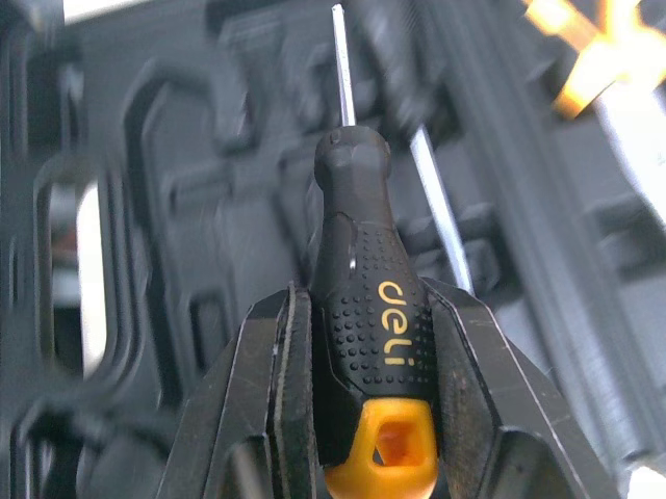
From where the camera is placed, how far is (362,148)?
0.10 m

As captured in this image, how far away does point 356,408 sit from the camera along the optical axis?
7.1 centimetres

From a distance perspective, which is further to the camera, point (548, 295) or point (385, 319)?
point (548, 295)

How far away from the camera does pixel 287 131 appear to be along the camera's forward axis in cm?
17.1

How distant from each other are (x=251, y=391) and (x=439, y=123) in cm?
12.7

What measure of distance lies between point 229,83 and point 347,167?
104 millimetres

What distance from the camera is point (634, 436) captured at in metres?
0.12

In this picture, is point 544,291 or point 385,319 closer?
point 385,319

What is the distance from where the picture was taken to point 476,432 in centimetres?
6.1

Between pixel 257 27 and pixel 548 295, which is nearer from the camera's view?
pixel 548 295

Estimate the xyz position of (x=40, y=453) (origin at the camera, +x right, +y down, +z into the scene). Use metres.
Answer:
(-0.103, 0.073, 0.142)

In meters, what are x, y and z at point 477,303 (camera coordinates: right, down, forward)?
(0.027, 0.011, 0.077)

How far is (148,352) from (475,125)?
0.15m

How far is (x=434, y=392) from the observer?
0.08m

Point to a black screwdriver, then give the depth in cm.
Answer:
(359, 261), 8.5 cm

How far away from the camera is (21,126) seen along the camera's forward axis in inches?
6.68

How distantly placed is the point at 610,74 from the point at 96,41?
0.21m

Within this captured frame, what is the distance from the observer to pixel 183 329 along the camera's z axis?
0.16 metres
